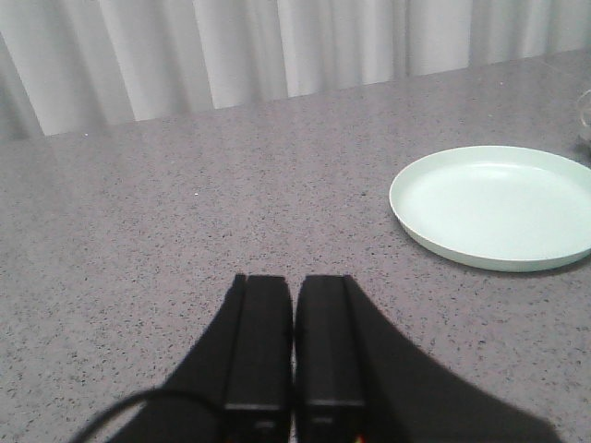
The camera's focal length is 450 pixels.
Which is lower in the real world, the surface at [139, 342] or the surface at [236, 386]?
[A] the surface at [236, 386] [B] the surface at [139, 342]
[B] the surface at [139, 342]
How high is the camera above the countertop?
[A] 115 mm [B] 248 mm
[B] 248 mm
